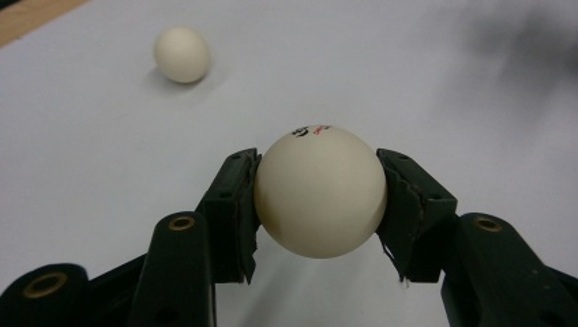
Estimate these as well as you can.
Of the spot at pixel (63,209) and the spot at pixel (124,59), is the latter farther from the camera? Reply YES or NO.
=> YES
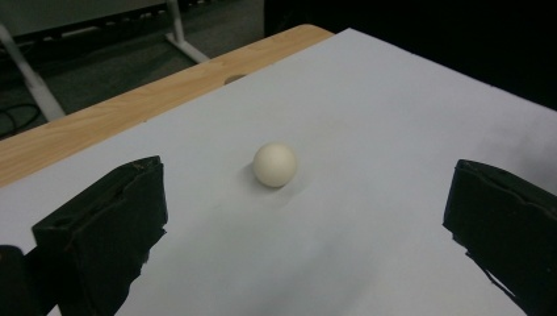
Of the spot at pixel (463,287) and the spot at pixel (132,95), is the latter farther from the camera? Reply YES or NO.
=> YES
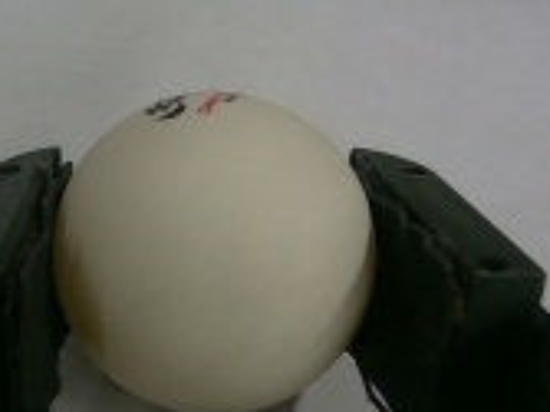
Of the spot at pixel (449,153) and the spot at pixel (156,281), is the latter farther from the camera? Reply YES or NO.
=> NO
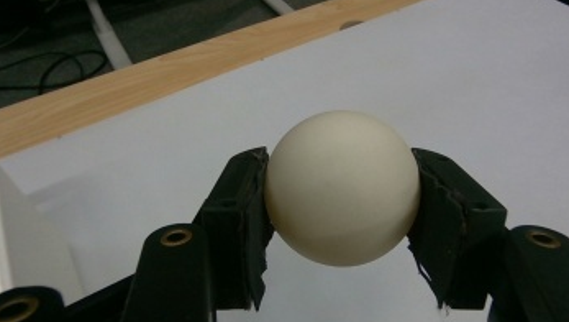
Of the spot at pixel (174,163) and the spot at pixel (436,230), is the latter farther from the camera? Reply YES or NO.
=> NO
